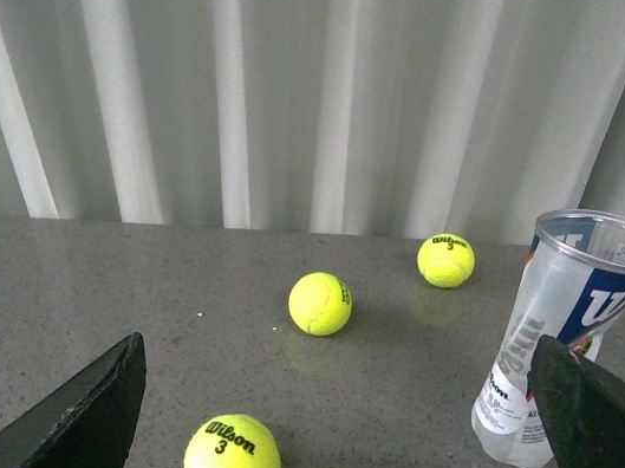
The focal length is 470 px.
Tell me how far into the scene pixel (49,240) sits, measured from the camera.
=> about 645 millimetres
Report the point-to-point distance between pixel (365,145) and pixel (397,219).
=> about 142 millimetres
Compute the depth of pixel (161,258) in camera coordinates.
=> about 627 millimetres
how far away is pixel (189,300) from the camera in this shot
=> about 549 millimetres
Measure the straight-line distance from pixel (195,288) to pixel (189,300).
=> about 25 millimetres
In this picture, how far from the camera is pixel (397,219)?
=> about 736 millimetres
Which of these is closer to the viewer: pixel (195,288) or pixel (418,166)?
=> pixel (195,288)
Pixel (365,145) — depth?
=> about 651 millimetres
